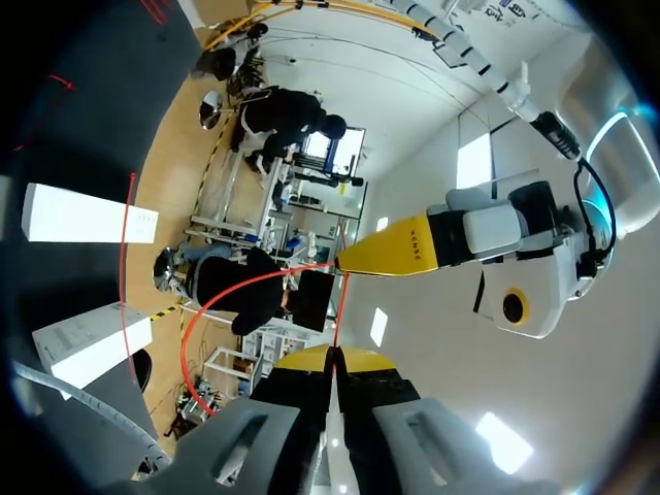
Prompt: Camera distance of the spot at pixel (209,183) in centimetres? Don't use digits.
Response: one hundred eighty-seven centimetres

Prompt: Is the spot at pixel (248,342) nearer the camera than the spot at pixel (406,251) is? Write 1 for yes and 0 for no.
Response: 0

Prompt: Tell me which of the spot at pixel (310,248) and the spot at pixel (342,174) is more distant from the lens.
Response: the spot at pixel (310,248)

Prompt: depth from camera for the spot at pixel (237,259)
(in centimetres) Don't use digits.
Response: two hundred seventy-seven centimetres

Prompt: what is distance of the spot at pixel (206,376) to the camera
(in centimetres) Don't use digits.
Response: two hundred thirty-six centimetres

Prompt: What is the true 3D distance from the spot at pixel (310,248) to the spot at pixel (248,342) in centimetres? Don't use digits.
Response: two hundred seventy-five centimetres

